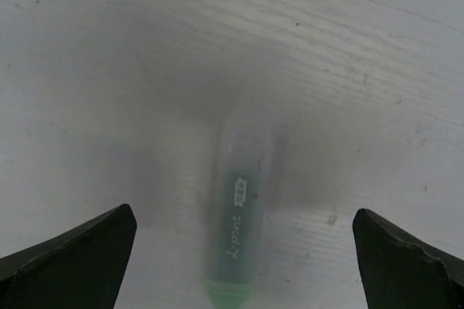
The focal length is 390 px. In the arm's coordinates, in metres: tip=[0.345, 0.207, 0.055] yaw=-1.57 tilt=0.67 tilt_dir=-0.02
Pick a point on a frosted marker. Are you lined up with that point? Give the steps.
Frosted marker: at (235, 229)
Spot straight below the gripper: (245, 198)
Gap right in the picture ~ -0.004 m
Gap up in the picture ~ -0.015 m
Picture right, in the arm's axes = (cos(yaw), sin(yaw)) = (cos(-1.57), sin(-1.57)) = (0.001, -1.000)
Picture up, in the arm's axes = (-sin(yaw), cos(yaw)) = (1.000, 0.001)
Move = gap right * picture right + gap up * picture up = -0.004 * (0.001, -1.000) + (-0.015) * (1.000, 0.001) = (-0.015, 0.004) m
Target = tip + move = (0.345, 0.207) + (-0.015, 0.004) = (0.330, 0.211) m
Distance to move = sqrt((-0.015)**2 + 0.004**2) = 0.016 m
Lined up (within 0.02 m)? 0.016 < 0.02, so yes
